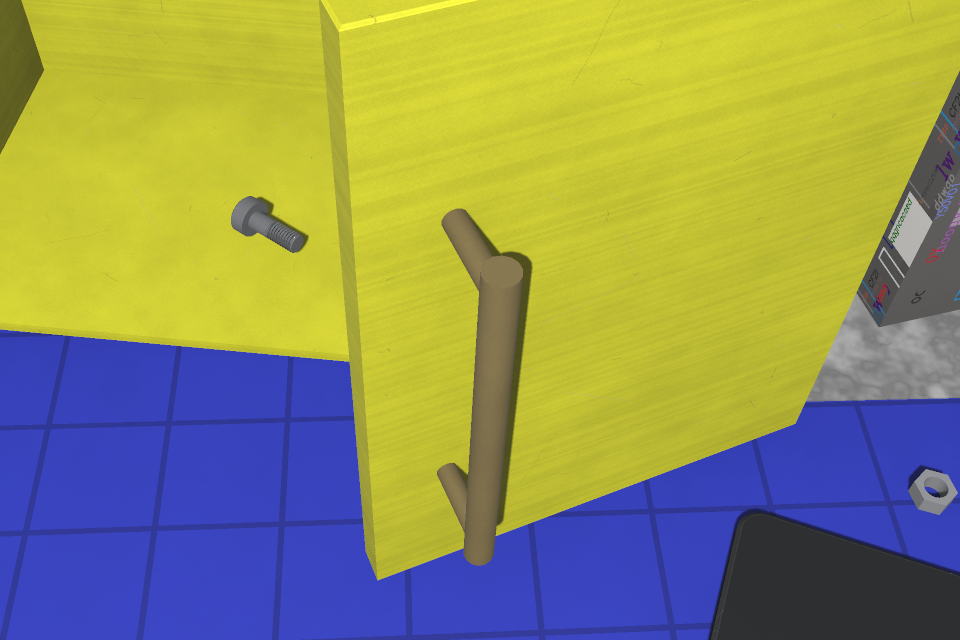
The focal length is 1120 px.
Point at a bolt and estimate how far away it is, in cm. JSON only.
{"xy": [259, 222], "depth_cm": 55.1}
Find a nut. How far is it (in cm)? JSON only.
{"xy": [937, 484], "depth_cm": 49.0}
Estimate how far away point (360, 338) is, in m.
0.328
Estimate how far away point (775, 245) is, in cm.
38.5
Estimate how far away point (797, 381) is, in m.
0.475
